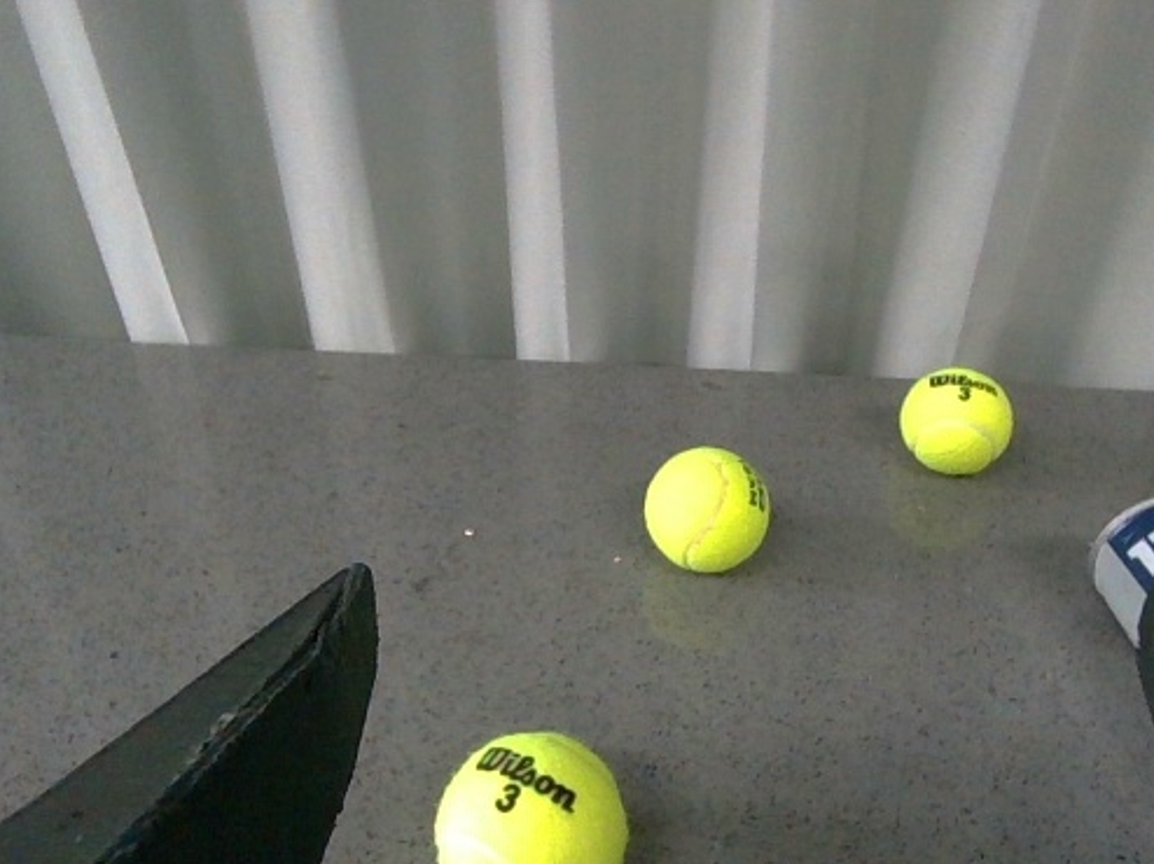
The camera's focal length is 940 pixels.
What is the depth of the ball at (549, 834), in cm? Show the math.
True span ≈ 6.9 cm
Edge pixels: (433, 834), (629, 834)
Span in the image = 629 - 433 = 196 px
Distance from the camera = focal length × true span / span in the image = 940 × 6.9 / 196 = 33.1 cm
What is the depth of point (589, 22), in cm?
58.2
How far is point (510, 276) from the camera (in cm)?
69.8
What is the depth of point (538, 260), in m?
0.671
